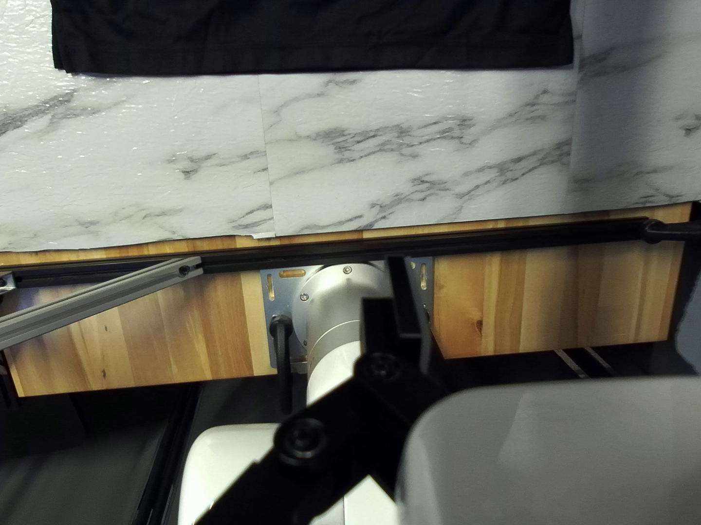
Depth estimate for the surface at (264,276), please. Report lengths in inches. Looks like 21.6 in.
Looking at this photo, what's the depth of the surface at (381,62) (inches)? Depth: 19.0 in.
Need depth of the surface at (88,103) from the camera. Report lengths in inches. Around 18.5 in.
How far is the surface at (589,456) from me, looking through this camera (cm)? Maybe 6.9 cm.
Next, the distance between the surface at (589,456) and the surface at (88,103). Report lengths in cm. Straight line: 51.7 cm.
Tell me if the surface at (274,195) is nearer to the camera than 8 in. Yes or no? No.
